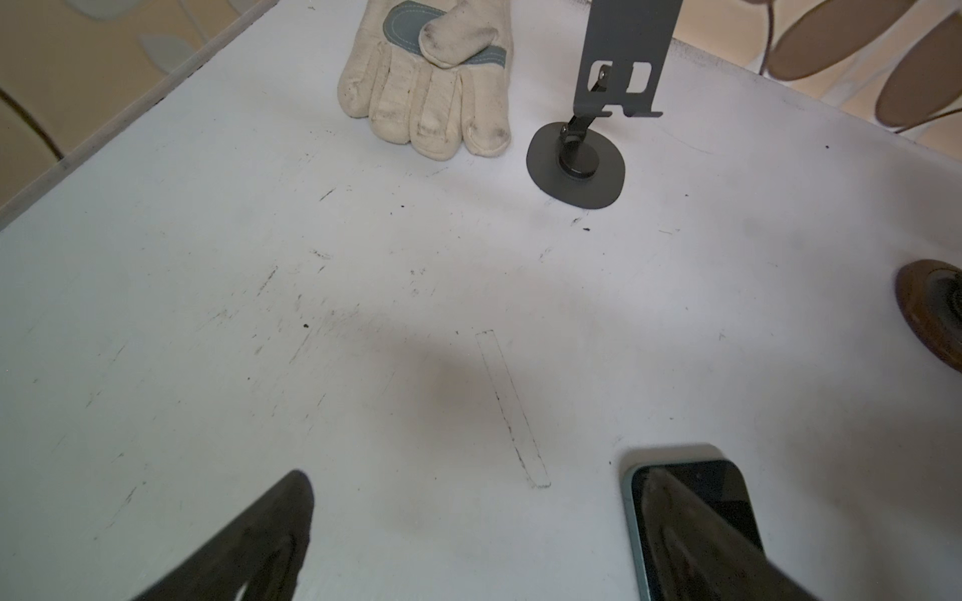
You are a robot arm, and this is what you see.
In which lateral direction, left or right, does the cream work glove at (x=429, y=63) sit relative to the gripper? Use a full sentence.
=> Relative to my fingers, the cream work glove at (x=429, y=63) is on my left.
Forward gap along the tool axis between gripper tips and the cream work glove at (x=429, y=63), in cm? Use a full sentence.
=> For the fingertips to be even with the cream work glove at (x=429, y=63), the arm must advance 26.5 cm.
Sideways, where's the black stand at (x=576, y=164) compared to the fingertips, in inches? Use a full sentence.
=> The left/right displacement of the black stand at (x=576, y=164) relative to the tool tip is 3.1 in right.
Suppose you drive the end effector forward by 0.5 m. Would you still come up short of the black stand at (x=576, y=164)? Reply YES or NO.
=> NO
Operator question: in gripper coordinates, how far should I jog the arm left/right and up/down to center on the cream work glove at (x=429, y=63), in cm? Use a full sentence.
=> To line the gripper up with the cream work glove at (x=429, y=63) in its own frame, it should move 4.1 cm left and 12.5 cm up.
